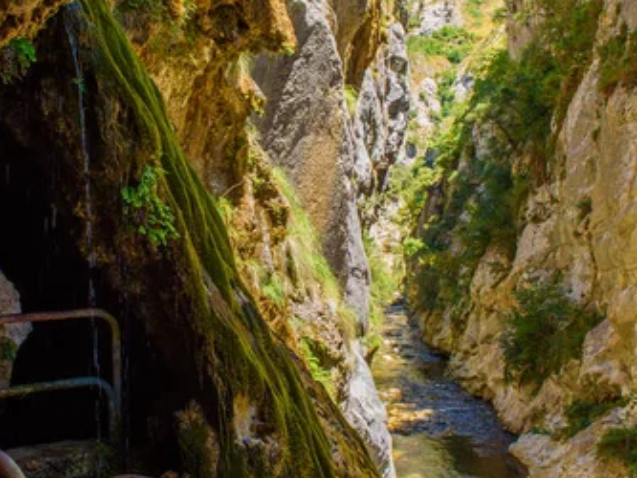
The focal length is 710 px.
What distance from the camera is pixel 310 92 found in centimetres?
1549

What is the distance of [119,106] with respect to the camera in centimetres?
509

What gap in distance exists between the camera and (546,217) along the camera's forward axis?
871 inches

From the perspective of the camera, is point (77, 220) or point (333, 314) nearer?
point (77, 220)

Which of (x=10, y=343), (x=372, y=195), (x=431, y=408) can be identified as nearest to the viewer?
(x=10, y=343)

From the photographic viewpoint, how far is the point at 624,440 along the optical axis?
44.7 ft

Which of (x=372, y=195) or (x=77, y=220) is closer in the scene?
(x=77, y=220)

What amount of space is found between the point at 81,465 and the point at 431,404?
17.8m

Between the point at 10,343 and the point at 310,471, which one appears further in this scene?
the point at 10,343

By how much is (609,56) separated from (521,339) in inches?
296

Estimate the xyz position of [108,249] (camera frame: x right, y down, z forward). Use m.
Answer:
(-1.51, 0.07, 5.00)

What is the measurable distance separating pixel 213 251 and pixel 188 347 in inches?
44.7

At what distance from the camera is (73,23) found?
4990 millimetres

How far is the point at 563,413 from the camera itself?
16.8 m

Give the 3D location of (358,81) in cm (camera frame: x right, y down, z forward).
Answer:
(115, -460, 2067)

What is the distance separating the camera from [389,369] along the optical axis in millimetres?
25775

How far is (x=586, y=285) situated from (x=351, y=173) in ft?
22.2

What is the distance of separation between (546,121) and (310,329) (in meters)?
14.7

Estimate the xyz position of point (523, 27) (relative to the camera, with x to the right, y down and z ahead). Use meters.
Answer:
(7.94, -8.26, 28.12)

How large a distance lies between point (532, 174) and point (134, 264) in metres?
20.9

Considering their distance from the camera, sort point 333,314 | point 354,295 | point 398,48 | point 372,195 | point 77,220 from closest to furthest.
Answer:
1. point 77,220
2. point 333,314
3. point 354,295
4. point 372,195
5. point 398,48

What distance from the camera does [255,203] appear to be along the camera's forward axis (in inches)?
488

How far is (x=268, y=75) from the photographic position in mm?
15553
